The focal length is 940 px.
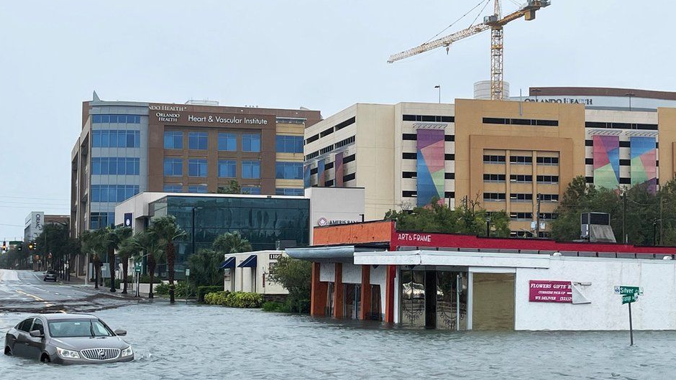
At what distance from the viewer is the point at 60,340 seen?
28.1 metres

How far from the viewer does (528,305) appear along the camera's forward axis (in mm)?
47192

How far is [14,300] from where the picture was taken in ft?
251

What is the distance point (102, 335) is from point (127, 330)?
1714cm

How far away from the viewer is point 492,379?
91.0 ft

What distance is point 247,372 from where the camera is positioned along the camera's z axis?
29.3m

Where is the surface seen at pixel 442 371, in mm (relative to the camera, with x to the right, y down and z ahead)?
(3284, 5689, 29566)

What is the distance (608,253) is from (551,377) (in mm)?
26533

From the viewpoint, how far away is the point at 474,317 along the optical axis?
4679 cm

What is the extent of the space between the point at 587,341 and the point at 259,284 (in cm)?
4163

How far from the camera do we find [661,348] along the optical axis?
38933 mm

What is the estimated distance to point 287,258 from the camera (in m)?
72.6

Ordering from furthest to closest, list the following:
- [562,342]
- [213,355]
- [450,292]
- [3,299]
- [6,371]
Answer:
[3,299] > [450,292] > [562,342] > [213,355] > [6,371]

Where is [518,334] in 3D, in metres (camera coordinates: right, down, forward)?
(8.53, 6.85, 44.60)

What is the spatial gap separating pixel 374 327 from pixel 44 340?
23113 millimetres

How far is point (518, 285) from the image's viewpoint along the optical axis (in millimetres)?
47038

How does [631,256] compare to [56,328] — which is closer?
[56,328]

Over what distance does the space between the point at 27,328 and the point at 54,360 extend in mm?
2847

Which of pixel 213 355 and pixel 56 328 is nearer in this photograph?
pixel 56 328

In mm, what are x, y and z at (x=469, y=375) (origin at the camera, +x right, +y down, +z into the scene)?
(4000, 5655, 28705)

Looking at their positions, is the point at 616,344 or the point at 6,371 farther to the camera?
the point at 616,344

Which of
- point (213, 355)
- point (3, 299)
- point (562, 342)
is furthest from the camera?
point (3, 299)

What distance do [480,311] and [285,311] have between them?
24.4 m
